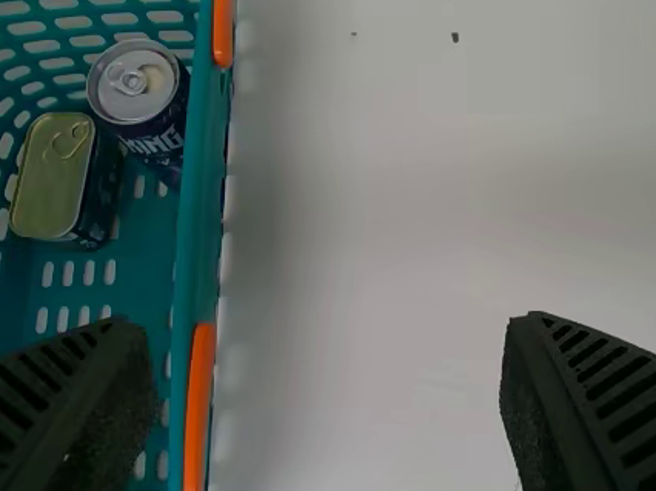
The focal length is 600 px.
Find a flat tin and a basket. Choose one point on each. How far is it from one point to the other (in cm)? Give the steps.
Flat tin: pixel (53, 177), depth: about 44.5 cm
Basket: pixel (197, 193), depth: about 25.9 cm
Gap in the image plane: about 16.6 cm
Depth gap = 44.5 - 25.9 = 18.6 cm
Total distance = sqrt(gap in the image plane^2 + depth gap^2) = sqrt(16.6^2 + 18.6^2) = 24.9 cm
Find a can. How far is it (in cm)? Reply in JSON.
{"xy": [136, 82], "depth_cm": 33.6}
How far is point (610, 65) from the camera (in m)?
0.33
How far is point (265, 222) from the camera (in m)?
0.32
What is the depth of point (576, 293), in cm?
29.8
